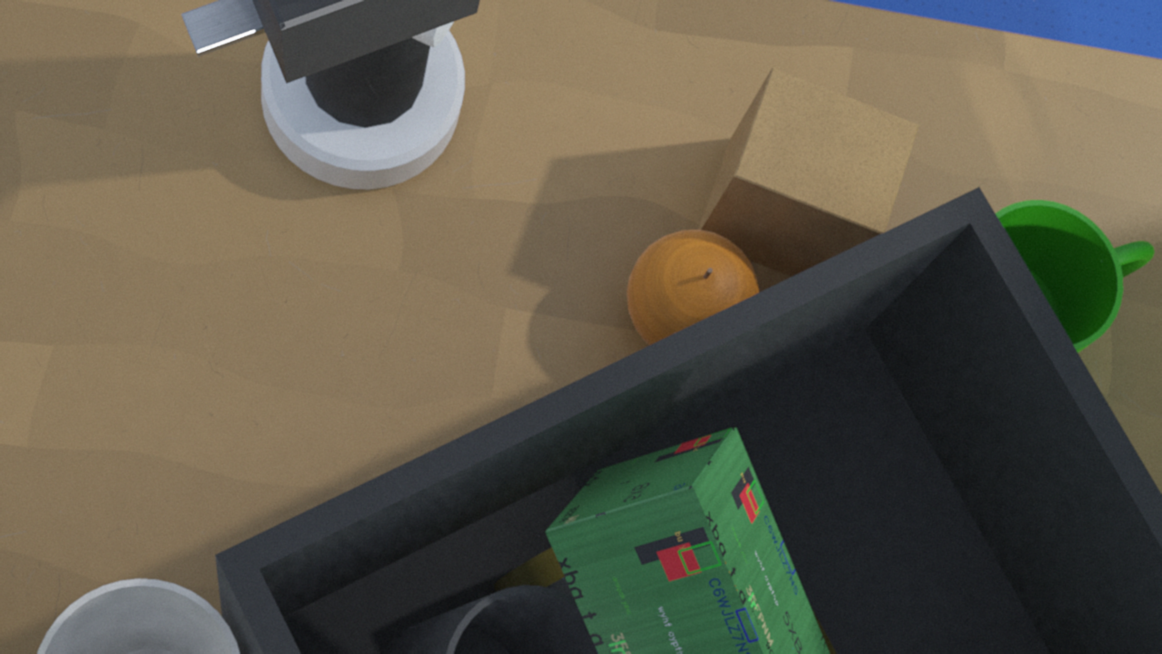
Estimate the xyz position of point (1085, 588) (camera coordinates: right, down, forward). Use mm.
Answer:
(242, 125, 963)

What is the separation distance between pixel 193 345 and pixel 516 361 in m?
0.164

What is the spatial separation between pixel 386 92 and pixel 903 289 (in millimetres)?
275

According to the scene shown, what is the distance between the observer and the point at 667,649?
839 mm

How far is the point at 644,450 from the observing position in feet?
3.378

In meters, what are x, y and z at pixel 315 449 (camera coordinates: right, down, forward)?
(-0.133, 0.061, 1.007)

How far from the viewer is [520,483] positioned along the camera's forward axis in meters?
0.961

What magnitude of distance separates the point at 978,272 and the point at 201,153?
1.327 ft

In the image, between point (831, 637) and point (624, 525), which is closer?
point (624, 525)

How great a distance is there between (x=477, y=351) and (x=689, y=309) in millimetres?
116

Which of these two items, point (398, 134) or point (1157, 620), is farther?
point (398, 134)

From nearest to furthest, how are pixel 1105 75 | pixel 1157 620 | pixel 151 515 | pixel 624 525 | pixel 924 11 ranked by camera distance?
pixel 624 525 < pixel 1157 620 < pixel 151 515 < pixel 1105 75 < pixel 924 11

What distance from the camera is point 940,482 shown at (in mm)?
1049

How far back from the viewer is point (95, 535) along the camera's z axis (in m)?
0.977

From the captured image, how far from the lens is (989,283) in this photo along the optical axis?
0.919 metres

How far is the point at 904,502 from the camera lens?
1043 mm

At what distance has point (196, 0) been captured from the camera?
1067mm

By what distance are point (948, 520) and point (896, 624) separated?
2.46 inches

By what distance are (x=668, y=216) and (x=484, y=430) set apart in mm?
263

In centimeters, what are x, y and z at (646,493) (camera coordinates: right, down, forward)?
(2.7, 6.9, 83.1)

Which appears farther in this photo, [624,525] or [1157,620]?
[1157,620]

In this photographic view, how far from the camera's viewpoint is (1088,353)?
108.7cm

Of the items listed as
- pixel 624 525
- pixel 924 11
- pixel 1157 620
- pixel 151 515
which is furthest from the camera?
pixel 924 11
